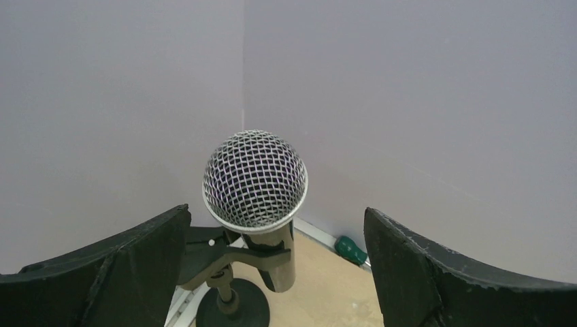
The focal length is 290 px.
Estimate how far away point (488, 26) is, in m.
0.208
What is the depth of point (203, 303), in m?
0.437
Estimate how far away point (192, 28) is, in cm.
25.3
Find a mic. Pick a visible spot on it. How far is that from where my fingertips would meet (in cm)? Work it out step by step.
Where the fingertips would meet: at (277, 214), depth: about 14.8 cm
Mic: at (255, 183), depth: about 13.9 cm
Ahead = object depth - fingertip depth = 13.9 - 14.8 = -0.9 cm
Right of the fingertips: about -1.0 cm
Down from the fingertips: about -1.6 cm
Straight-line distance = sqrt(ahead^2 + right^2 + down^2) = sqrt((-0.9)^2 + (-1.0)^2 + (-1.6)^2) = 2.1 cm
